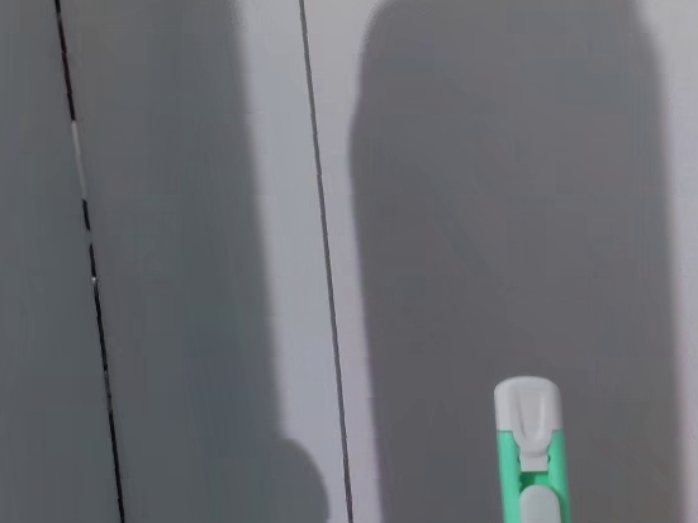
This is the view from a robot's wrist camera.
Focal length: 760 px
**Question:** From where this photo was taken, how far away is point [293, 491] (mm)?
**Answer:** About 612 mm from the camera.

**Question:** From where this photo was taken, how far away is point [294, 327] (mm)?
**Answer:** About 582 mm from the camera.

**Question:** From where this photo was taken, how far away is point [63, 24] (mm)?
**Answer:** About 808 mm from the camera.

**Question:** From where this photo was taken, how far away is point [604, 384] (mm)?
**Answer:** About 389 mm from the camera.

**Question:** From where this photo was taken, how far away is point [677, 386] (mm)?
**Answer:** About 363 mm from the camera.

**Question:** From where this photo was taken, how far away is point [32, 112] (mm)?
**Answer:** About 801 mm from the camera.

